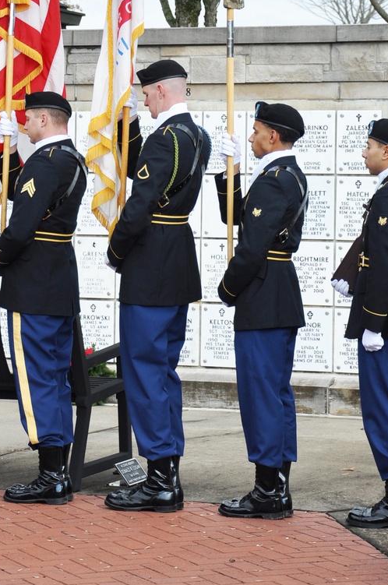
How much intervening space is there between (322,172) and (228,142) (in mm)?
2528

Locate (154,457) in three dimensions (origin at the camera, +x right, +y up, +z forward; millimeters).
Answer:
(-184, -766, 6272)

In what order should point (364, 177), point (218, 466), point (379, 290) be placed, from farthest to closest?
point (364, 177), point (218, 466), point (379, 290)

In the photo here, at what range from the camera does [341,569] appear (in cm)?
534

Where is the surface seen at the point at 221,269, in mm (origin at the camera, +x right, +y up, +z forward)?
(185, 152, 8942)

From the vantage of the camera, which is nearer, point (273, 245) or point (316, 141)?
point (273, 245)

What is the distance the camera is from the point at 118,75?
6645mm

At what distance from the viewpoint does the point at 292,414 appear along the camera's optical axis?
6282mm

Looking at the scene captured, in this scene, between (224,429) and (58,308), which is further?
(224,429)

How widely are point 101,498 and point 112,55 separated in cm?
220

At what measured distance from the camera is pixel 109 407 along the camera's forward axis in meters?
9.14

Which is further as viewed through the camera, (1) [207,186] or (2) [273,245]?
(1) [207,186]

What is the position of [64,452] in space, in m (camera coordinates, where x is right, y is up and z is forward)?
(-0.62, -0.77, 6.44)

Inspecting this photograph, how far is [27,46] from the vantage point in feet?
22.5

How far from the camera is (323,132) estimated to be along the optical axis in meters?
8.65

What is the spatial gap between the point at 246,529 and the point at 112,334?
3451 mm

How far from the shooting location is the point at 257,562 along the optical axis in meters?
5.44

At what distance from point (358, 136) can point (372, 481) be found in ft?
8.61

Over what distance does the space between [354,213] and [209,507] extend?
2.91m

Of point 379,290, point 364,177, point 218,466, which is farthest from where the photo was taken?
point 364,177

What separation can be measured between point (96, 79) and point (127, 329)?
1.32m

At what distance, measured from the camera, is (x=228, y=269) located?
6.13m

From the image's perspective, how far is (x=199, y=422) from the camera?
27.9ft
